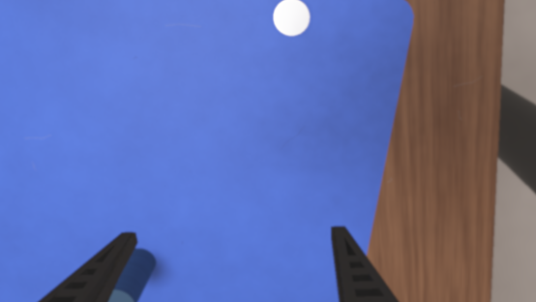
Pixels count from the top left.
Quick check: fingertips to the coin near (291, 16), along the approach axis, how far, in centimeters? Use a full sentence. The forward distance from the fingertips along the gripper's pointing direction to the coin near (291, 16) is 16.2 cm.
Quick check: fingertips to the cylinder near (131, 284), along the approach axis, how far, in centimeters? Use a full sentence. The forward distance from the fingertips along the gripper's pointing direction to the cylinder near (131, 284) is 12.2 cm.
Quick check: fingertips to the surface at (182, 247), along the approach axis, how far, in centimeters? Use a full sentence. The forward distance from the fingertips along the gripper's pointing direction to the surface at (182, 247) is 16.0 cm.
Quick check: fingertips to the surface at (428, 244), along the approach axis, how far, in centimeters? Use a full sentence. The forward distance from the fingertips along the gripper's pointing direction to the surface at (428, 244) is 15.7 cm.
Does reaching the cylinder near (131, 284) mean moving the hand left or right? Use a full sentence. The lateral correction needed for the cylinder near (131, 284) is to the left.
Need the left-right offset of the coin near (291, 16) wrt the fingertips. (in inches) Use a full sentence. Laterally, the coin near (291, 16) lies away from the gripper tips by 0.7 in right.
